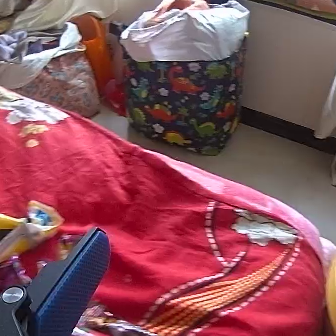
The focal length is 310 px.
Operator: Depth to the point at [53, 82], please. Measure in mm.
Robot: The point at [53, 82] has a depth from the camera of 1240 millimeters.
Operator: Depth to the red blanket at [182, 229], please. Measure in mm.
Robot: The red blanket at [182, 229] has a depth from the camera of 330 millimeters.
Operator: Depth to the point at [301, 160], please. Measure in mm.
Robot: The point at [301, 160] has a depth from the camera of 1369 millimeters.
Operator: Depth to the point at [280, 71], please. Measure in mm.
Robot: The point at [280, 71] has a depth from the camera of 1349 millimeters.
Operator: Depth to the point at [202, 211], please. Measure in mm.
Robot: The point at [202, 211] has a depth from the camera of 343 millimeters.
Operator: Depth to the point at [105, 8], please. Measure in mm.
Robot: The point at [105, 8] has a depth from the camera of 1508 millimeters.
